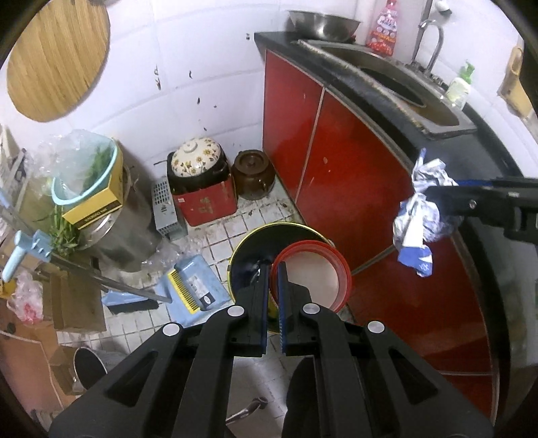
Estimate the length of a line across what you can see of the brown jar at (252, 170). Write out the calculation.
Physical size ≈ 24.6 cm
Edges: (248, 150), (259, 199)
Size in the image = sqrt((259 - 248)^2 + (199 - 150)^2) = 50 px
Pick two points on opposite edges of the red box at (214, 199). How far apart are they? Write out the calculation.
Physical size ≈ 25.7 cm
Edges: (181, 212), (235, 192)
Size in the image = sqrt((235 - 181)^2 + (212 - 192)^2) = 58 px
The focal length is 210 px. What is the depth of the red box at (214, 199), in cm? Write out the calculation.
Distance from the camera = focal length * physical size / size in the image = 210 * 25.7 / 58 = 93.1 cm
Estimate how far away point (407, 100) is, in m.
0.373
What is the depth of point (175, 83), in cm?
59.6
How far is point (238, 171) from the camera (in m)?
0.914
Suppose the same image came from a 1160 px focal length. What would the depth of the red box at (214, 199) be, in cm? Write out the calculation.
Distance from the camera = focal length * physical size / size in the image = 1160 * 25.7 / 58 = 514.0 cm
